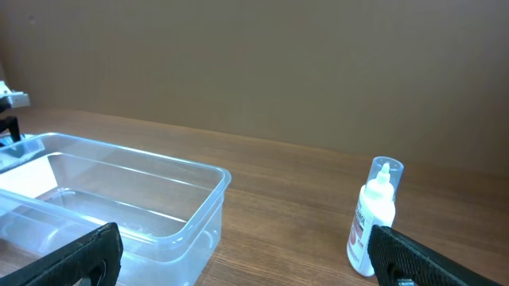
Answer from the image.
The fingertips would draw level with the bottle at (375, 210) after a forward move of 14.2 centimetres.
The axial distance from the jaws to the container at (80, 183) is 26.9 centimetres.
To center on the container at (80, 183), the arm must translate left.
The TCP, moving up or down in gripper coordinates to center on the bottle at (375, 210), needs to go 10.4 centimetres down.
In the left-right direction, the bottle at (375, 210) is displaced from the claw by 12.7 centimetres right.
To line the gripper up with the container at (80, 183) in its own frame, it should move 27.4 centimetres left and 15.7 centimetres down.
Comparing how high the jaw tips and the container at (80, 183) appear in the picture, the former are lower.
